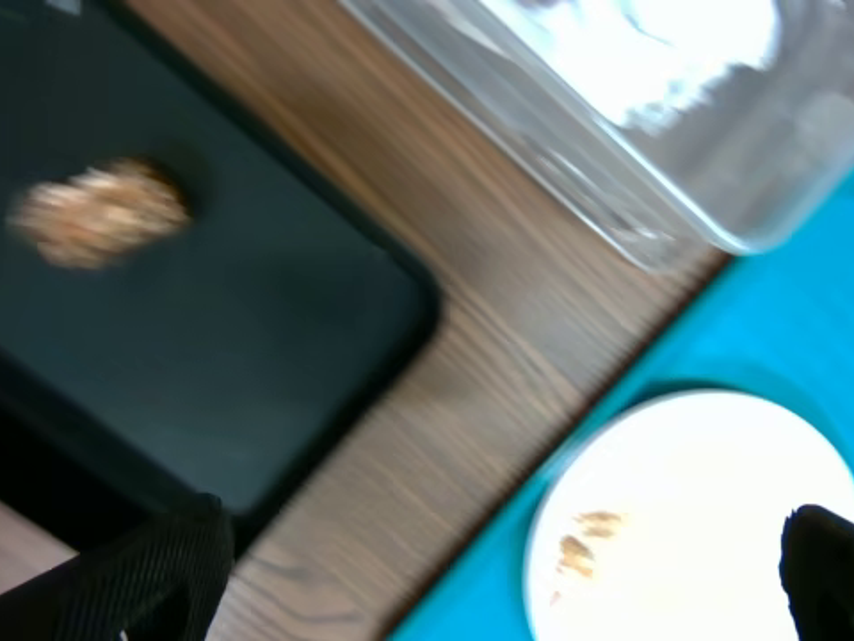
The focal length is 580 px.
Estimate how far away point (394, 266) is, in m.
0.285
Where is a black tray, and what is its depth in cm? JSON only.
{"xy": [153, 380], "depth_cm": 27.3}
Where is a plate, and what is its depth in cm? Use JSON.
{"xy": [678, 490], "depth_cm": 31.1}
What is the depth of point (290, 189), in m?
0.275
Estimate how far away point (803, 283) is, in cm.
32.1
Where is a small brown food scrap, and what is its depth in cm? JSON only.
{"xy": [93, 216], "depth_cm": 24.1}
